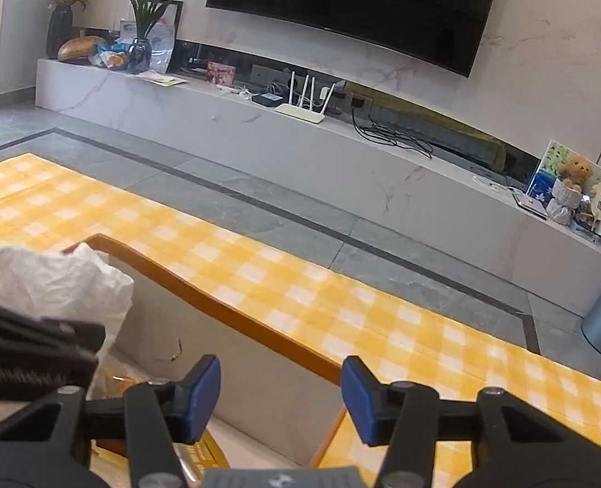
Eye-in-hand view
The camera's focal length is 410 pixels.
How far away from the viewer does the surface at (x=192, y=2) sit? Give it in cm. about 175.6 centimetres
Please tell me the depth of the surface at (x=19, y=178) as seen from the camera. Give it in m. about 0.525 metres
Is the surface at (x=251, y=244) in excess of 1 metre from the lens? nope
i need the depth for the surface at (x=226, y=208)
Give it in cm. about 145.2 centimetres
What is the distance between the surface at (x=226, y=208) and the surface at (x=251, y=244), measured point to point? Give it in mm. about 950 millimetres
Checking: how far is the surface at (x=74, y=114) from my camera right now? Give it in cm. about 196.9 centimetres
